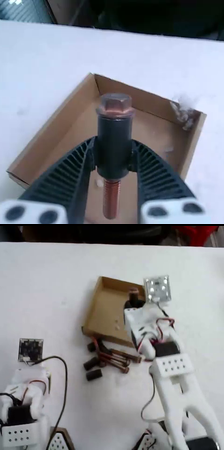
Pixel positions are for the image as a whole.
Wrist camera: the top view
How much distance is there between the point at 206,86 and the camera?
11.58 inches

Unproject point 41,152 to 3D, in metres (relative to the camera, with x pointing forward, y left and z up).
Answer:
(0.232, 0.077, -0.044)

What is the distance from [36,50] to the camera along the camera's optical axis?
35.7 centimetres

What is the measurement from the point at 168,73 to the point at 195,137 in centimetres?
13.3

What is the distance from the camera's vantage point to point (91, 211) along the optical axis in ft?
0.699

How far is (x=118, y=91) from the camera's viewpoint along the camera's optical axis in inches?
10.33

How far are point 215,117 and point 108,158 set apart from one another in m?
0.202

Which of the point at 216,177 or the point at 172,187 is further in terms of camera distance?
the point at 216,177

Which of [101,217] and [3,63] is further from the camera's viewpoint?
[3,63]

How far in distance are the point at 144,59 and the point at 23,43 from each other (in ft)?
0.689

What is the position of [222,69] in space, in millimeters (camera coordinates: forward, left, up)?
(310, -165, 63)

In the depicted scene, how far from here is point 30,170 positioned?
225 millimetres

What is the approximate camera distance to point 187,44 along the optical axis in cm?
34.6

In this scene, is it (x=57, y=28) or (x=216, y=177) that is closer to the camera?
(x=216, y=177)

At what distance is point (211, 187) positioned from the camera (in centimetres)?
22.0

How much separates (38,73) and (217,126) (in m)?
0.265

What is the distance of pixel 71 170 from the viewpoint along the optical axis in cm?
9.8
